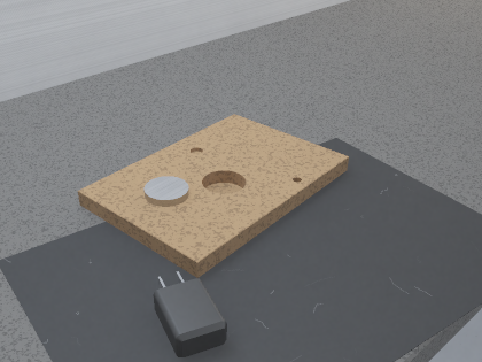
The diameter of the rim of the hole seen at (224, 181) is 3.6 centimeters.
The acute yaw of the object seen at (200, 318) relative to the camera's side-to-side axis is 64°.
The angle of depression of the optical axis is 32°.
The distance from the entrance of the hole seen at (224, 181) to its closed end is 1.2 centimeters.
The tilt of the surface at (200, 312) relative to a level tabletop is 0°.
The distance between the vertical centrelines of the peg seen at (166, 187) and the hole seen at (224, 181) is 5.0 centimeters.
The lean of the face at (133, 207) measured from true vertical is 90°.
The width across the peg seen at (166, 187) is 3.5 centimeters.
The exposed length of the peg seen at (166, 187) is 0.6 centimeters.
